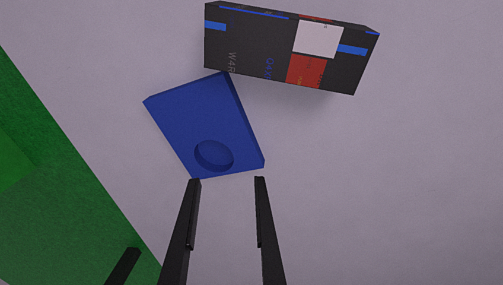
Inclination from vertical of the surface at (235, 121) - 90 deg
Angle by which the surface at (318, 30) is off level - 0 deg
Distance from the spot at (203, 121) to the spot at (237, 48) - 9 centimeters
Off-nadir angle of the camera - 36 deg
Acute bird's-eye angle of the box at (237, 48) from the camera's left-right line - 8 deg
